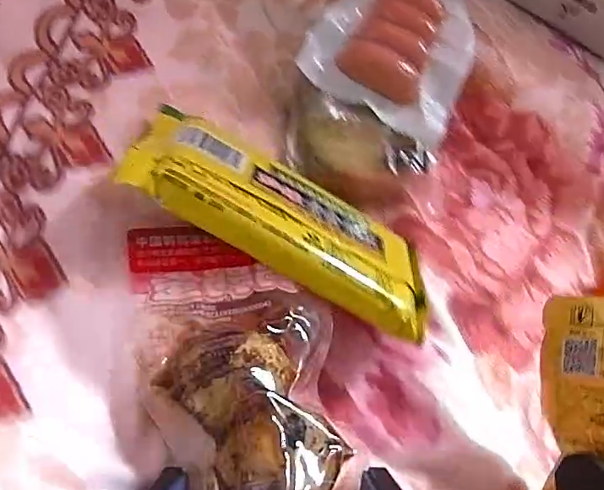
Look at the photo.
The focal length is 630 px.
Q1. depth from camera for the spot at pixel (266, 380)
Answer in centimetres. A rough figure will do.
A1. 15 centimetres

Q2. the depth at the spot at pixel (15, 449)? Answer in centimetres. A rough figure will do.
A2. 13 centimetres

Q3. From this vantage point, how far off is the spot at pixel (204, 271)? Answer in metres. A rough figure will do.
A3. 0.19 metres

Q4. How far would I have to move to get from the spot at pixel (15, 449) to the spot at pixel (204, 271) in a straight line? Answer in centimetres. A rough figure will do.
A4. 8 centimetres

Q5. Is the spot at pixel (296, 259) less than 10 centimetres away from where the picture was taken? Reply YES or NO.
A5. NO

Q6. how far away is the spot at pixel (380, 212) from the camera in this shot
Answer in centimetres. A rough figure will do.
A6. 25 centimetres

